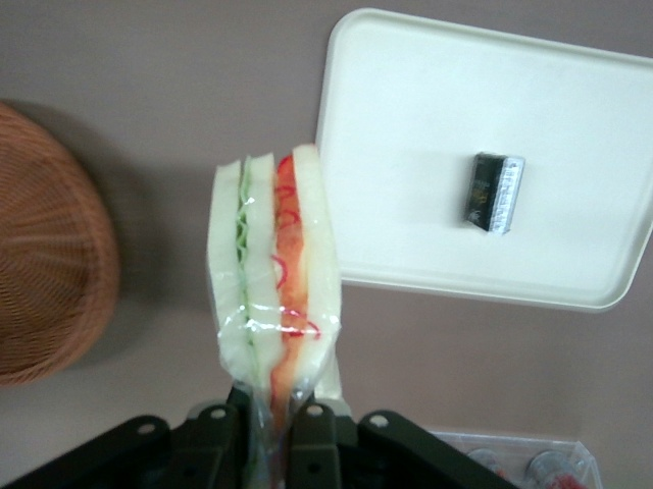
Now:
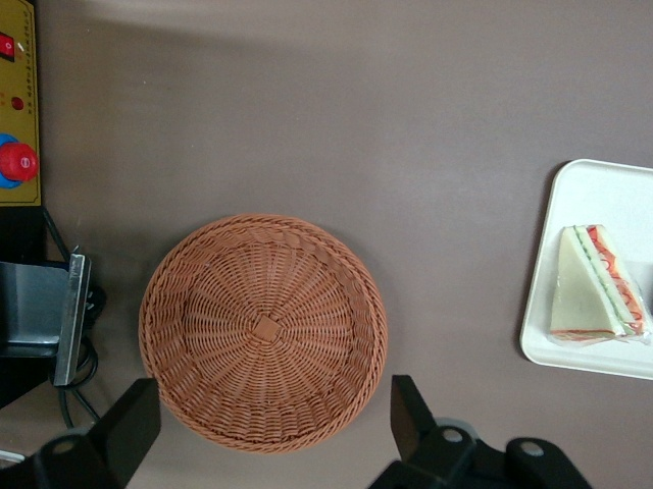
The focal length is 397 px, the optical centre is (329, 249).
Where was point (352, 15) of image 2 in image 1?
out of view
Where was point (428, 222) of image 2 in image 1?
[171, 106]
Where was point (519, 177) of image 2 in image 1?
[287, 43]
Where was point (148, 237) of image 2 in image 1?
out of view
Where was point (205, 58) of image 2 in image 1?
out of view
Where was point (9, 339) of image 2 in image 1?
out of view
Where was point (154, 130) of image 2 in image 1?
out of view
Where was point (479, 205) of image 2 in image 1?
[236, 82]
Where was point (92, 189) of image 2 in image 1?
out of view
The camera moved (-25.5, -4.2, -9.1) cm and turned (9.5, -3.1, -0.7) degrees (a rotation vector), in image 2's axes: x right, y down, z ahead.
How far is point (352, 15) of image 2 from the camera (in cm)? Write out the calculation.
Match in image 1: out of view, so can't triangulate
Depth by eye ≈ 47.1 cm
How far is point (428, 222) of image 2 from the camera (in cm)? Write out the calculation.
Match in image 1: (171, 106)
Lens distortion: small
With the camera's turn undone = (171, 106) rotated by (-9.5, 3.1, 0.7) degrees = (203, 177)
Shift in x = 203 - 428 = -225 px
Pixels from centre = 203 - 329 = -126 px
Depth = (focal length × move right - pixels from centre × move ahead) / shift = (397 × (-25.5) - (-126) × (-9.1)) / (-225) = (-10123.5 - 1146.6) / (-225) = -11270.1 / (-225) = 50.1 cm
